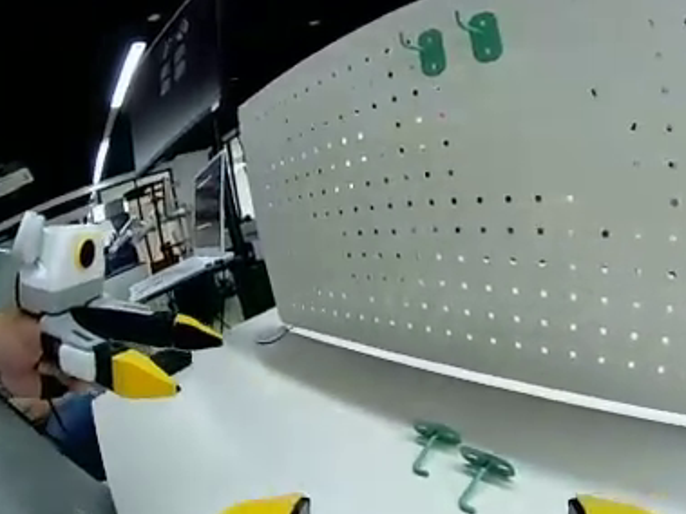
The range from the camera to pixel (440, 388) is 354 mm.
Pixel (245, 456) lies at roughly 315 mm from the camera.
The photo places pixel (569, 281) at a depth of 254 mm.
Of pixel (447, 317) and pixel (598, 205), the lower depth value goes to pixel (598, 205).
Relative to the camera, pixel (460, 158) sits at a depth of 303 mm.
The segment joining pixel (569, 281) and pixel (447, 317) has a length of 132 mm.
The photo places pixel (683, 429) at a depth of 186 mm.
